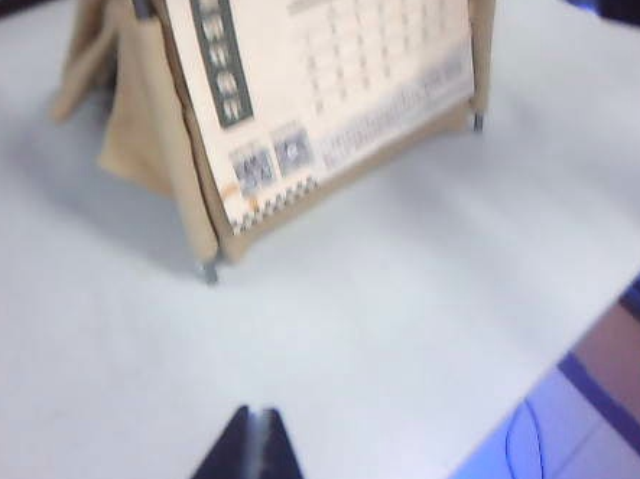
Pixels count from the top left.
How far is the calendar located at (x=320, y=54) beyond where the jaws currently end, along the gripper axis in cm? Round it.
Only counting the approach direction, the calendar located at (x=320, y=54) is forward of the fingertip plane by 20 cm.
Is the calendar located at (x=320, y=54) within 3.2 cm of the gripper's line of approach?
yes
